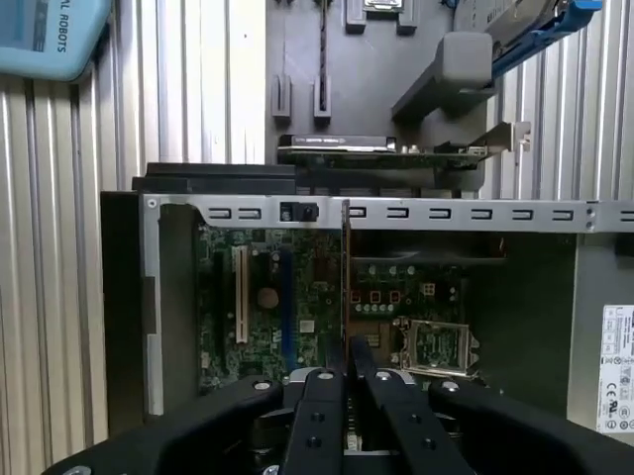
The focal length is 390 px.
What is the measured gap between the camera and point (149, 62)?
13.77 inches

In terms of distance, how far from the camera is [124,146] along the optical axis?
13.98 inches

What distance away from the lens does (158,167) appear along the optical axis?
9.03 inches

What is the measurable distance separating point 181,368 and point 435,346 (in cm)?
22.9

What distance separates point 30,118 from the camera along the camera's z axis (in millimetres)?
353

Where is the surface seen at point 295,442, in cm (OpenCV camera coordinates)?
(-0.5, 4.4, 8.5)

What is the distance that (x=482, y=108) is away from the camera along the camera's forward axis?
0.365m

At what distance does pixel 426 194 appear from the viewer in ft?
1.216

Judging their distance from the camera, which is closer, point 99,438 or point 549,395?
point 549,395

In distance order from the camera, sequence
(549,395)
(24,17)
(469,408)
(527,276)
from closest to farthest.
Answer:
(469,408) < (549,395) < (527,276) < (24,17)

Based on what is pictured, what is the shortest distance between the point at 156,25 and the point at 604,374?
0.434 metres

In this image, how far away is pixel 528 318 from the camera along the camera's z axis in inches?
10.67

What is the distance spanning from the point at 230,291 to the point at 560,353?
258 millimetres

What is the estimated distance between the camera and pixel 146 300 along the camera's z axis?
0.205 meters

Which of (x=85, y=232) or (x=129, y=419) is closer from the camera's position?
(x=129, y=419)

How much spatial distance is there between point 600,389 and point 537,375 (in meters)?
0.037

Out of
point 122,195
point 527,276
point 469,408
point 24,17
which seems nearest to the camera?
point 469,408

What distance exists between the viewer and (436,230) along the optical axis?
220 millimetres

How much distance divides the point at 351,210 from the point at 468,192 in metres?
0.217

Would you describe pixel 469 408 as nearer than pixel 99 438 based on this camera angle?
Yes

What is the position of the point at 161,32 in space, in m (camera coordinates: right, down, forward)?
(-0.140, -0.189, 0.348)

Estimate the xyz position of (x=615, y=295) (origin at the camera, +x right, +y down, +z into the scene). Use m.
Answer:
(0.173, 0.031, 0.225)

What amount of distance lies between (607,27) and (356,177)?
0.279 metres
